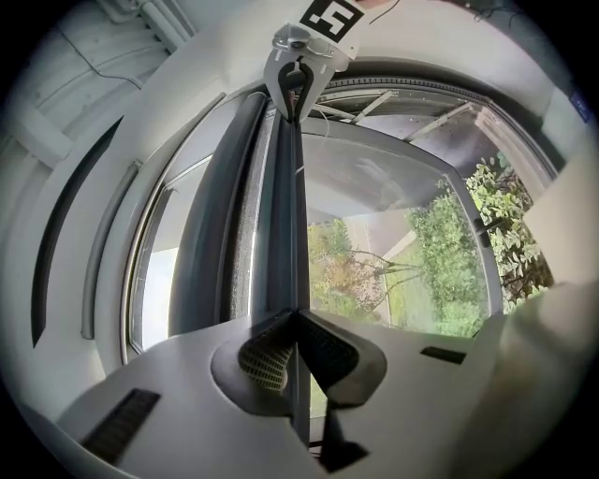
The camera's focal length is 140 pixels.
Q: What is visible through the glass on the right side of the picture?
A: Green foliage
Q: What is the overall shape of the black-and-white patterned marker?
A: The marker is roughly square.
Q: What's the as-the-crow-flies distance from point 215,253 to point 406,137, in centimetres? Answer in JSON.
A: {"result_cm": 63.7}
Q: From this vantage point, how far off is point 389,146, in centimetres? Answer in JSON.
A: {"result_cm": 38.2}
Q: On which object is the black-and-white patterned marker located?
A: On the gripper at the top
Q: In this picture, how far from the camera is the bar at 284,224, in centimetres? Answer in JSON.
A: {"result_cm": 12.8}
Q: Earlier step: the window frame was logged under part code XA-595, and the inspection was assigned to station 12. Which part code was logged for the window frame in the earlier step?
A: The part code logged for the window frame was XA-595.
